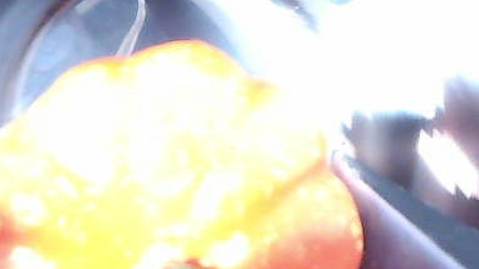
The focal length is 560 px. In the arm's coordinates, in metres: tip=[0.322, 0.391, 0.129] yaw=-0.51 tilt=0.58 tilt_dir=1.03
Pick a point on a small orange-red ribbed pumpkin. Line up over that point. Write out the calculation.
Small orange-red ribbed pumpkin: pixel (162, 209)
Going straight down, the gripper lands at: (159, 166)
Error right in the image ≈ 0.000 m
Error up in the image ≈ -0.008 m
Image right, in the arm's axes = (cos(yaw), sin(yaw)) = (cos(-0.51), sin(-0.51)) = (0.873, -0.488)
Image up, in the arm's axes = (-sin(yaw), cos(yaw)) = (0.488, 0.873)
Move = error right × image right + error up × image up = 0.000 × (0.873, -0.488) + (-0.008) × (0.488, 0.873) = (-0.004, -0.007) m
Target = tip + move = (0.322, 0.391) + (-0.004, -0.007) = (0.318, 0.384) m
Length of the move = √((-0.004)² + (-0.007)²) = 0.008 m
Lined up to begin with (within 0.02 m)? 0.008 < 0.02, so yes
